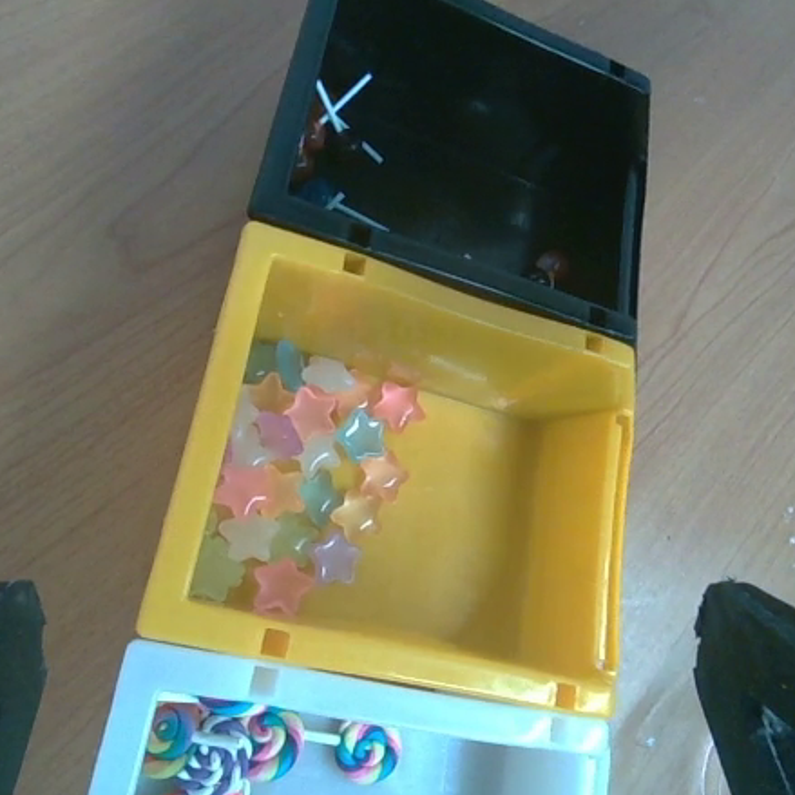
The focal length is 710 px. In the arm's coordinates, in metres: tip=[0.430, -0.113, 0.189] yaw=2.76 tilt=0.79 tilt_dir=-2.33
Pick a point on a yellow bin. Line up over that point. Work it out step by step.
Yellow bin: at (484, 594)
Where the gripper would land: (242, 605)
Offset right in the picture ≈ 0.114 m
Offset up in the picture ≈ 0.000 m
Picture right, in the arm's axes = (cos(yaw), sin(yaw)) = (cos(2.76), sin(2.76)) = (-0.928, 0.372)
Picture up, in the arm's axes = (-sin(yaw), cos(yaw)) = (-0.372, -0.928)
Move = offset right * picture right + offset up * picture up = 0.114 * (-0.928, 0.372) + 0.000 * (-0.372, -0.928) = (-0.106, 0.042) m
Target = tip + move = (0.430, -0.113) + (-0.106, 0.042) = (0.324, -0.071) m
Length of the move = sqrt((-0.106)^2 + 0.042^2) = 0.114 m
Lined up already (within 0.02 m)? 0.114 >= 0.02, so no
